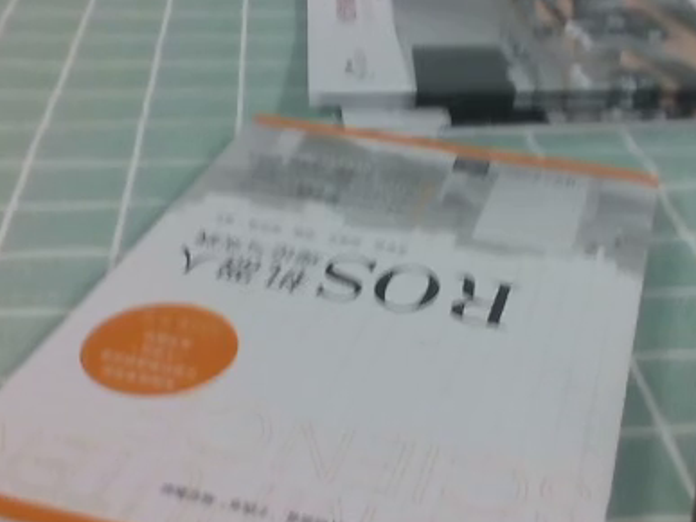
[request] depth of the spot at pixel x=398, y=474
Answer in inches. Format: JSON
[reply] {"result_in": 12.5}
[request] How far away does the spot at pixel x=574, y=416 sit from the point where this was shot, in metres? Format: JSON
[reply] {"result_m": 0.340}
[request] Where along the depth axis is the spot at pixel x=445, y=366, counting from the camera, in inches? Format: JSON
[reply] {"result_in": 14.2}
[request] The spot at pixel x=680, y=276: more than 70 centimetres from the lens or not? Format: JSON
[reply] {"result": false}
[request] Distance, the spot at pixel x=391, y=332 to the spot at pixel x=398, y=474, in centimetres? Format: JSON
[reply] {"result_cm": 7.1}
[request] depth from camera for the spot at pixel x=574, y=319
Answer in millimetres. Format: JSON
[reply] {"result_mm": 385}
